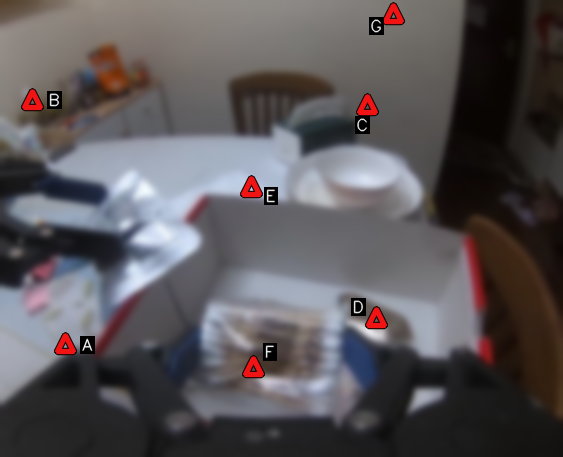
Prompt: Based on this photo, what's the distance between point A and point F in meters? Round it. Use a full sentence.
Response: Point A and point F are 0.33 m apart.

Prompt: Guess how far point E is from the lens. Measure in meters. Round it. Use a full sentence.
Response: From the viewpoint of this photo, point E is 0.53 m away.

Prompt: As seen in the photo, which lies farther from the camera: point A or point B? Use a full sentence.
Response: Seen from the camera, of point A and point B the further one is point B.

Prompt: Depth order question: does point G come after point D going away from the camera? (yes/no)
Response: yes

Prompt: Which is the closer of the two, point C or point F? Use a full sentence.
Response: Of point C and point F, the lower depth value goes to point F.

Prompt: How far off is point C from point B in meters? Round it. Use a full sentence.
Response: The Euclidean distance from point B to point C measures 1.35 m.

